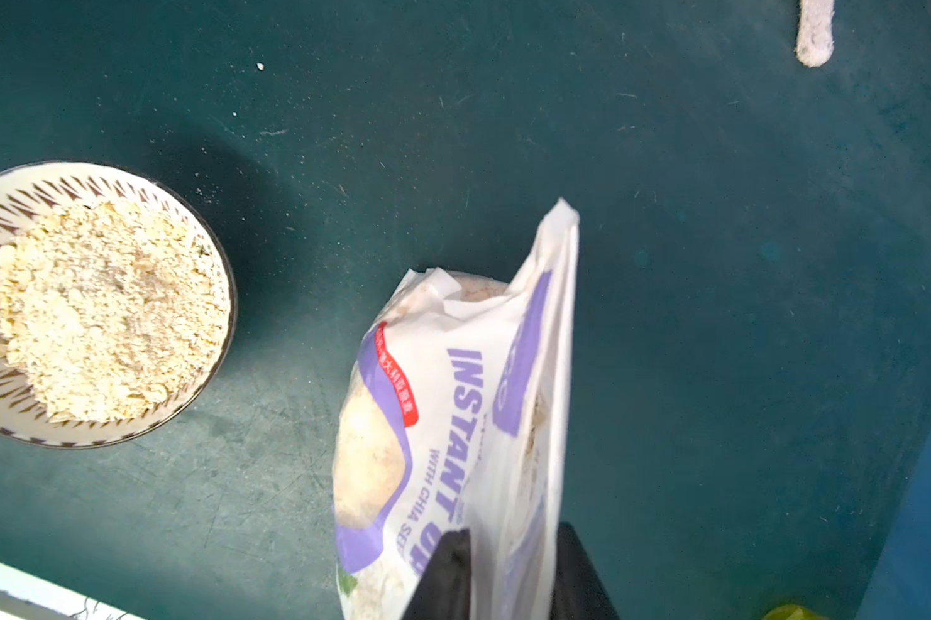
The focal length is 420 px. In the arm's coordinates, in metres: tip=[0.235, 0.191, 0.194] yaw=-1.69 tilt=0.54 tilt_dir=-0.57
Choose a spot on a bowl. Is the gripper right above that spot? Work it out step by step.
Bowl: at (14, 205)
Spot straight below the gripper: (496, 562)
Offset right in the image ≈ -0.181 m
Offset up in the image ≈ 0.098 m
Image right, in the arm's axes = (cos(yaw), sin(yaw)) = (cos(-1.69), sin(-1.69)) = (-0.119, -0.993)
Image up, in the arm's axes = (-sin(yaw), cos(yaw)) = (0.993, -0.119)
Move = offset right * image right + offset up * image up = -0.181 * (-0.119, -0.993) + 0.098 * (0.993, -0.119) = (0.119, 0.168) m
Goal = tip + move = (0.235, 0.191) + (0.119, 0.168) = (0.354, 0.359) m
Distance to move = sqrt(0.119^2 + 0.168^2) = 0.206 m
Lined up (within 0.02 m)? 0.206 >= 0.02, so no
